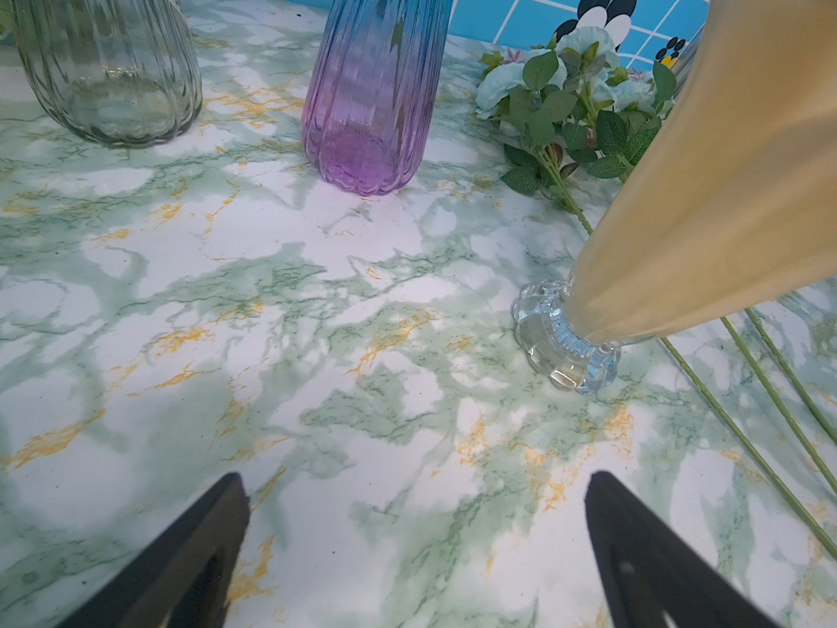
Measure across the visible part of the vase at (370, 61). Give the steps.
Real size: about 8.9 cm
Edges: (319, 50), (438, 77)
Size in pixels = sqrt((438 - 319)^2 + (77 - 50)^2) = 122 px
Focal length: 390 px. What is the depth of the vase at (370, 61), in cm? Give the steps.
Depth = focal length * real size / size in pixels = 390 * 8.9 / 122 = 28.5 cm
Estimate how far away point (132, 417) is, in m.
0.199
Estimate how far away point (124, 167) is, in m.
0.278
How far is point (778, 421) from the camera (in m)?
0.346
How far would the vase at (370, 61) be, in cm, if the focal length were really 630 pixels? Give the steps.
Depth = focal length * real size / size in pixels = 630 * 8.9 / 122 = 46.0 cm
